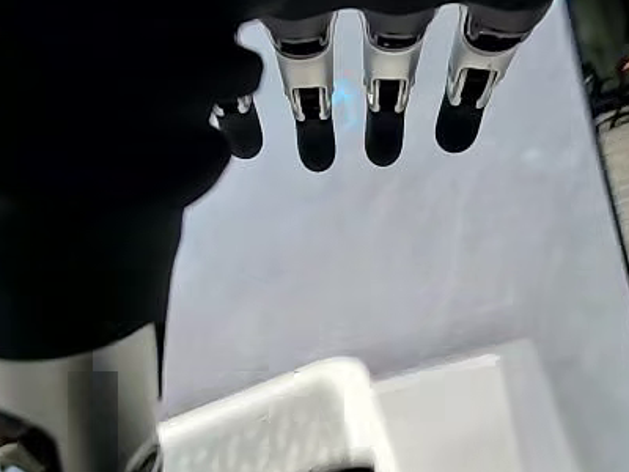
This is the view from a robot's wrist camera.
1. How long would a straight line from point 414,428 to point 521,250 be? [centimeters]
approximately 21.9 cm
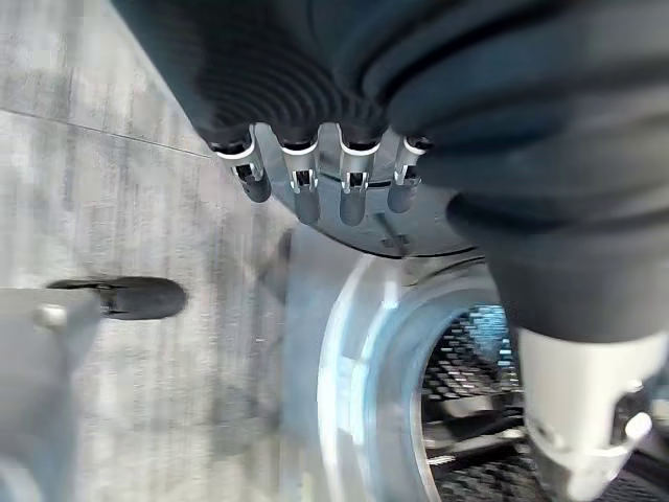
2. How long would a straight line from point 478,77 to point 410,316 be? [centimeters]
approximately 31.1 cm
